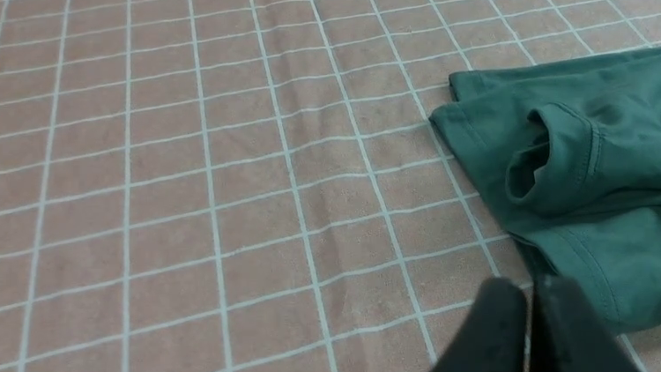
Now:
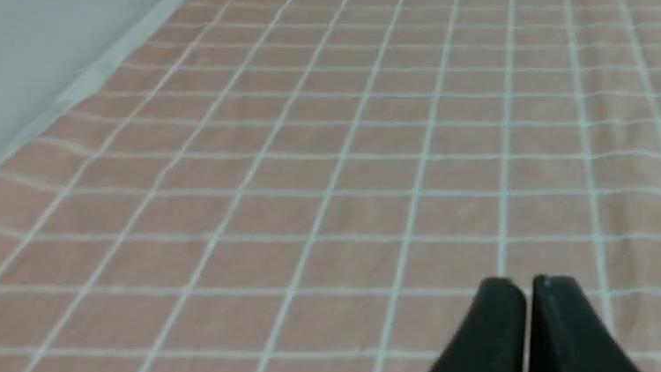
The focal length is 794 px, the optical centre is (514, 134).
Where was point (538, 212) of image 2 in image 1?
[248, 220]
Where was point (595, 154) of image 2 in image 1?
[293, 148]
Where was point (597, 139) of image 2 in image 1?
[294, 132]
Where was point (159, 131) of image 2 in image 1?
out of view
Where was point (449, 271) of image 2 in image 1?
[172, 301]
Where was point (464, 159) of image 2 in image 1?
[168, 180]
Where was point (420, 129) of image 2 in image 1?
[118, 155]
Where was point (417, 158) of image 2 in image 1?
[120, 189]
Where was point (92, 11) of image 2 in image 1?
out of view
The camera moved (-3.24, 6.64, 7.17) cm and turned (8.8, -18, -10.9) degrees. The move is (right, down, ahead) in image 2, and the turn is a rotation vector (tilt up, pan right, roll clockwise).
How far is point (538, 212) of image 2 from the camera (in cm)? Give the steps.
Match in image 1: (248, 220)
Lens distortion: small
With the camera's turn undone = (248, 220) rotated by (-8.8, 18, 10.9) degrees = (480, 311)
Parallax in y = 311 - 212 = 99 px
Pixels from centre = 311 - 134 = 177 px
Depth = (focal length * move down - pixels from centre * move ahead) / parallax = (794 * 6.64 - 177 * 7.17) / 99 = (5272.16 - 1269.09) / 99 = 4003.07 / 99 = 40.4 cm
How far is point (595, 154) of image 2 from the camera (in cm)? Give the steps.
Match in image 1: (293, 148)
Lens distortion: small
With the camera's turn undone = (293, 148) rotated by (-8.8, 18, 10.9) degrees = (536, 251)
Parallax in y = 251 - 154 = 97 px
Pixels from centre = 251 - 134 = 117 px
Depth = (focal length * move down - pixels from centre * move ahead) / parallax = (794 * 6.64 - 117 * 7.17) / 97 = (5272.16 - 838.89) / 97 = 4433.27 / 97 = 45.7 cm
